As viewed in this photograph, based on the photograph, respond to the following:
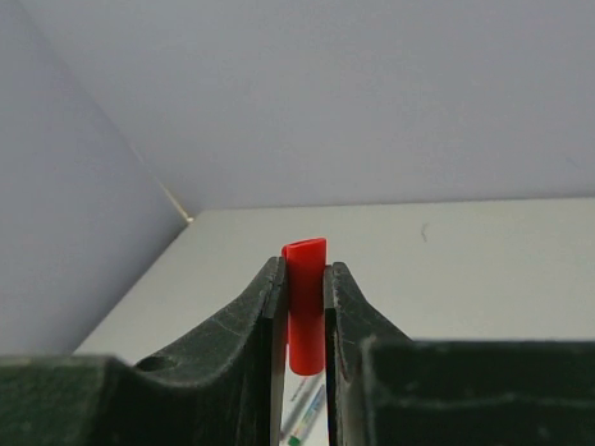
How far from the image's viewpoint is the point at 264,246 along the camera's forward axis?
770 millimetres

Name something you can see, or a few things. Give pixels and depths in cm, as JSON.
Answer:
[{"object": "green-tipped pen", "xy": [309, 413], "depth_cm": 49.1}, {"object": "red cap", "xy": [307, 306], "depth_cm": 14.9}]

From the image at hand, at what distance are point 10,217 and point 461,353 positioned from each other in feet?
2.801

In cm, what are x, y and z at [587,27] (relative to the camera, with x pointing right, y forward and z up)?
(26.0, 42.7, 17.5)

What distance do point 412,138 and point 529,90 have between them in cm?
15.3

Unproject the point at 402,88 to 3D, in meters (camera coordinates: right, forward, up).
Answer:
(0.121, 0.567, 0.154)

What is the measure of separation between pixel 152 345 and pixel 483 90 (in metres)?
0.530

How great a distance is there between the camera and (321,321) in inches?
5.93

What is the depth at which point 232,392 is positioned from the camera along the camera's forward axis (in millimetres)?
67

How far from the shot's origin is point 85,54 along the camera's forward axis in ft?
2.594

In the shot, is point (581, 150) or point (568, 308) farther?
point (581, 150)

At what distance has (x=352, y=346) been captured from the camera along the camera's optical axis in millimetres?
82

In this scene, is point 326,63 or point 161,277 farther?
point 161,277

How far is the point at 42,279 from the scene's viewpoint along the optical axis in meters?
0.803

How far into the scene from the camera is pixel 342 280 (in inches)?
4.90

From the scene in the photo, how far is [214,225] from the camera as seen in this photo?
0.894 m

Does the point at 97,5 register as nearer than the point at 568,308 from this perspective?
No

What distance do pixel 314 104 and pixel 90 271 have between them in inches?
19.05
